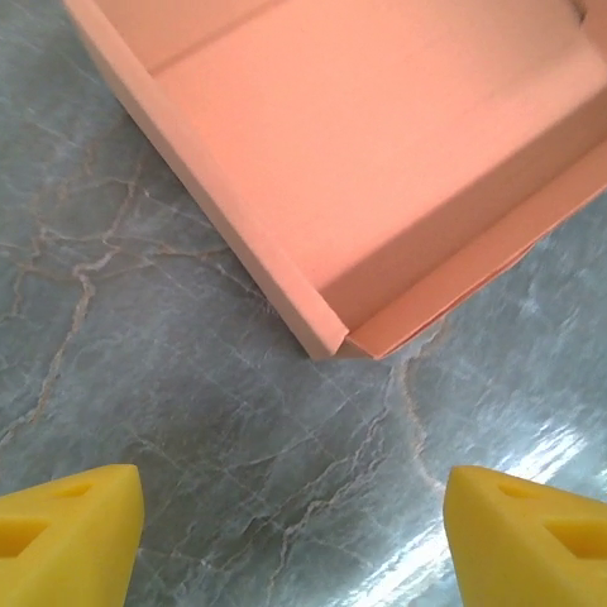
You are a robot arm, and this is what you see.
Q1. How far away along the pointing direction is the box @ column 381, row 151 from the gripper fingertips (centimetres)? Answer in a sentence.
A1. Moving straight along its axis, the tool tip reaches the level of the box @ column 381, row 151 after 9.0 cm.

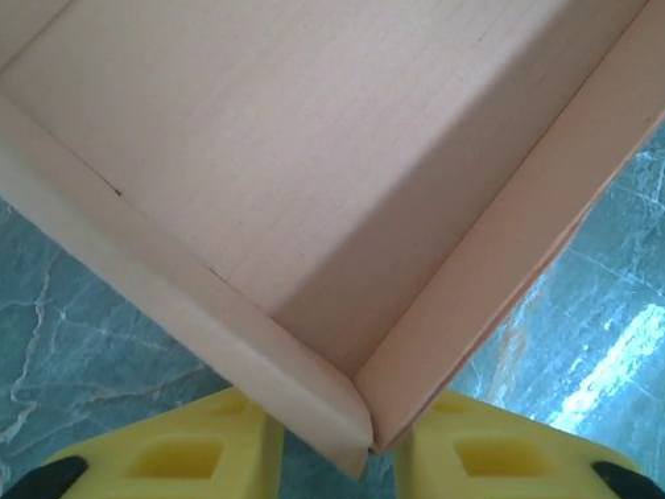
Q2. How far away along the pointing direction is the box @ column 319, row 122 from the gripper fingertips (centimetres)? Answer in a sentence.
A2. Moving straight along its axis, the tool tip reaches the level of the box @ column 319, row 122 after 4.1 cm.

